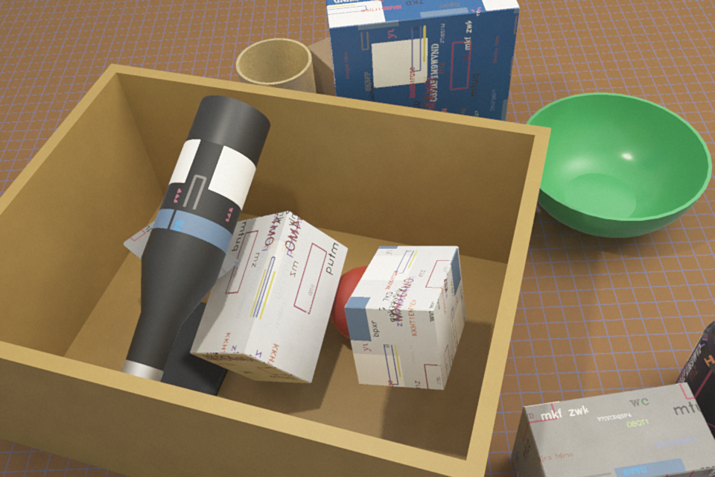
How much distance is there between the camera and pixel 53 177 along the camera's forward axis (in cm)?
60.3

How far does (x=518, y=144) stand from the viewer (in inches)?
23.04

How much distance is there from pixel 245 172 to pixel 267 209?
0.18 metres

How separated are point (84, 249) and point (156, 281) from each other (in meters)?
0.17

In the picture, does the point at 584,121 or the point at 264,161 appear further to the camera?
the point at 584,121

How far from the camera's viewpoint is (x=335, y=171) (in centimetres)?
67.4

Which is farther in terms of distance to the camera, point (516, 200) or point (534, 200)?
point (516, 200)

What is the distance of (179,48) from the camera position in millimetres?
971

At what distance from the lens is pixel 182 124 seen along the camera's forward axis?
686mm

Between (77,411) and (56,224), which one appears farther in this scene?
(56,224)

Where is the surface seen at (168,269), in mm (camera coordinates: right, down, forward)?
(-139, 23, 531)

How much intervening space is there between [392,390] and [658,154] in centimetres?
37.8

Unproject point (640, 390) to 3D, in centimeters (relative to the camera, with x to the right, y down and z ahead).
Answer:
(20.3, 10.9, 51.8)

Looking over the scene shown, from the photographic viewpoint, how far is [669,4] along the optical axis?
0.97m

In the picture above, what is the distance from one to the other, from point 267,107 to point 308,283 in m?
0.16

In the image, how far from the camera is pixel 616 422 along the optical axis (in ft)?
1.65

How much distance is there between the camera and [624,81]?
87.2 cm
